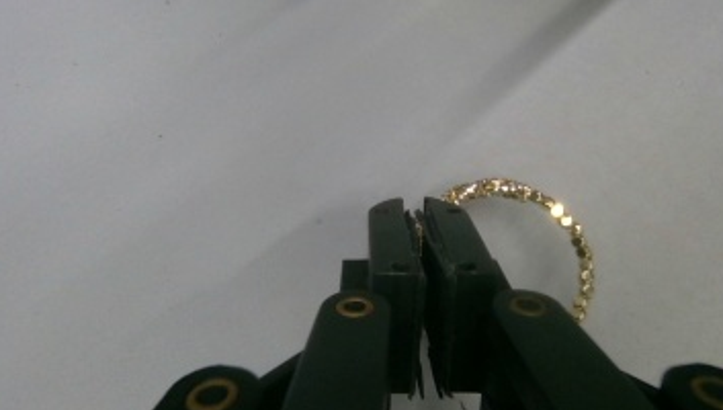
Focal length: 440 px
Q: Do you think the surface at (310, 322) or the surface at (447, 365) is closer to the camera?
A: The surface at (447, 365).
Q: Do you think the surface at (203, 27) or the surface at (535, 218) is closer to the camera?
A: The surface at (535, 218).
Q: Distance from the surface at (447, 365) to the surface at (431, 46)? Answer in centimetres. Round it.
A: 10 cm.
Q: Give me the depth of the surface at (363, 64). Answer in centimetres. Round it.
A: 14 cm.
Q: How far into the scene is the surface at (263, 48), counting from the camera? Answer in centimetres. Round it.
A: 14 cm.
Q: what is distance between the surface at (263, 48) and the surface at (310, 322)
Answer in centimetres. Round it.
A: 9 cm.
